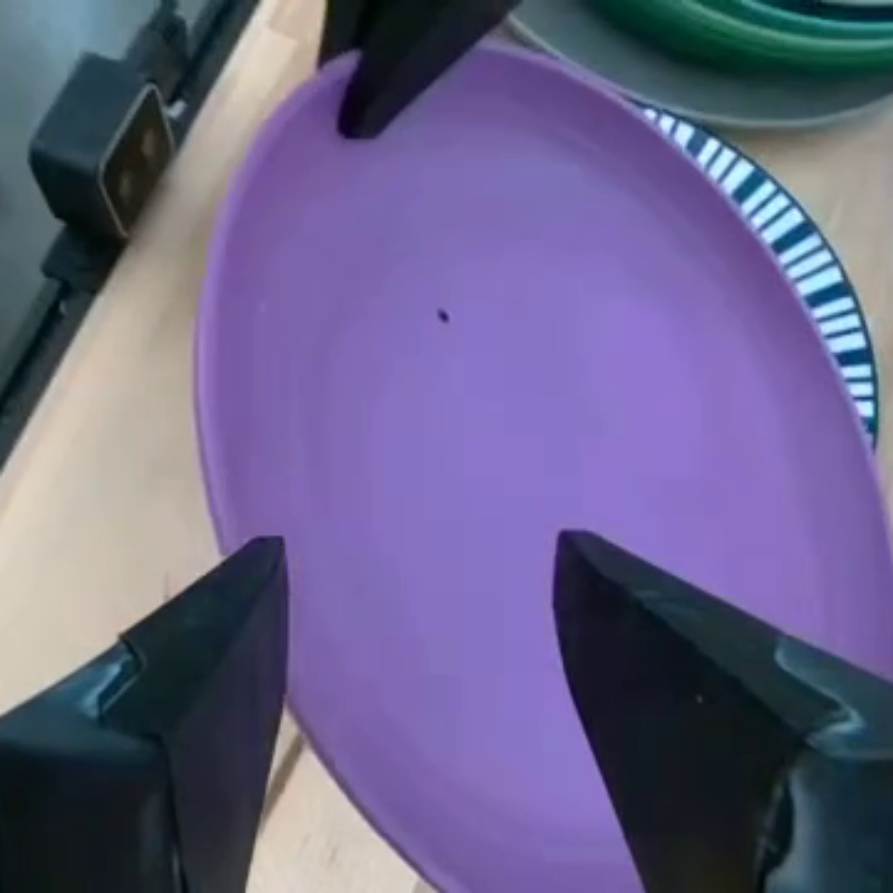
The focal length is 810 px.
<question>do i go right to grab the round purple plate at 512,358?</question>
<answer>yes</answer>
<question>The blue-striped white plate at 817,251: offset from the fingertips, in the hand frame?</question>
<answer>It's 17.2 centimeters right, 1.8 centimeters up and 21.8 centimeters forward.</answer>
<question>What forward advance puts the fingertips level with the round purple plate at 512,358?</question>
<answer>That'd be 8.5 centimeters.</answer>
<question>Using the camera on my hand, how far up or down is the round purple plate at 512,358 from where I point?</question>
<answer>Nudge it 1.0 centimeters up.</answer>
